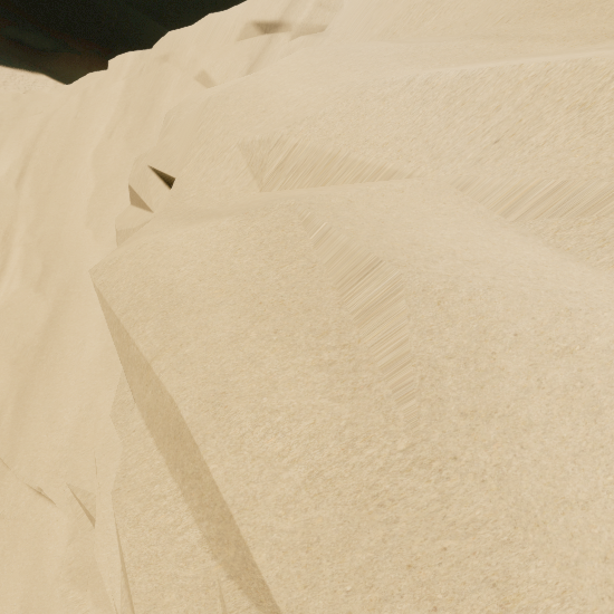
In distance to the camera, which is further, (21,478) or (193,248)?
(21,478)

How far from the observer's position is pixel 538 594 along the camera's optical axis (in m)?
0.86

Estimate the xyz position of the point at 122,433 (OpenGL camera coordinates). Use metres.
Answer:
(-1.36, -0.93, -2.78)

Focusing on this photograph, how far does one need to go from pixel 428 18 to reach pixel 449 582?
4384 millimetres

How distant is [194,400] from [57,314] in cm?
758

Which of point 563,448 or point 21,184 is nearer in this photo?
point 563,448

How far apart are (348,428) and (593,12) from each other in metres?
3.14

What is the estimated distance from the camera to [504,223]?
1497 millimetres

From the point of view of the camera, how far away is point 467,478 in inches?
37.7

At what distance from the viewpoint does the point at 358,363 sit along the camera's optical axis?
3.93 ft

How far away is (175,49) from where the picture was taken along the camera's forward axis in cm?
904

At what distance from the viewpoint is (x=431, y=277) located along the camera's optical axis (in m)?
1.15

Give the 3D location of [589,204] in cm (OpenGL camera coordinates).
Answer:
(110, 40, -132)

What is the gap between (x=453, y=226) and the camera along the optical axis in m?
1.48

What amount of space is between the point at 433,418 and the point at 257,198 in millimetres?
1706

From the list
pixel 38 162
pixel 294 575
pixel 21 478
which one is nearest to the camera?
pixel 294 575

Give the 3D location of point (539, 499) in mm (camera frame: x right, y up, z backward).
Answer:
(595, -489, -913)

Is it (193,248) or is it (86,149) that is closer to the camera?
(193,248)

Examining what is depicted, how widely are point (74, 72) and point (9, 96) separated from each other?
2239 centimetres

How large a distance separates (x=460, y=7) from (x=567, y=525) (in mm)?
4159

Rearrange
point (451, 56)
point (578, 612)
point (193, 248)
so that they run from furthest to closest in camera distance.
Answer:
1. point (451, 56)
2. point (193, 248)
3. point (578, 612)

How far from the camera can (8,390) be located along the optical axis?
7000 mm

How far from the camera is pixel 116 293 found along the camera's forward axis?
6.93 ft
